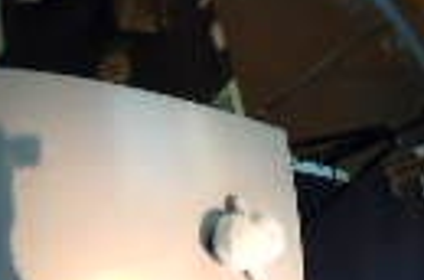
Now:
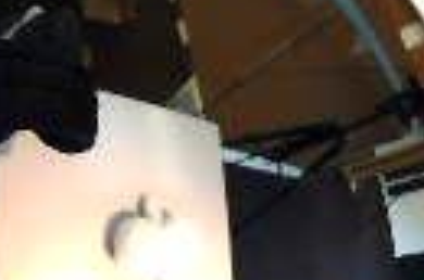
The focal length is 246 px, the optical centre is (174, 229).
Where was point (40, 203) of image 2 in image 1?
[146, 201]
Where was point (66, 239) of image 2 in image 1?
[170, 233]
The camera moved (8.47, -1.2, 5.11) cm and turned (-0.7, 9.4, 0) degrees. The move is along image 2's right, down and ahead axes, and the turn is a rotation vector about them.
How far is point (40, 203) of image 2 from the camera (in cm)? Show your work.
Same point in image 1: (146, 201)
Lens distortion: too large to triangulate
Estimated depth ≈ 32.9 cm
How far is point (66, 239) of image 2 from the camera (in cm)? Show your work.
Same point in image 1: (170, 233)
Lens distortion: too large to triangulate
Estimated depth ≈ 34.2 cm
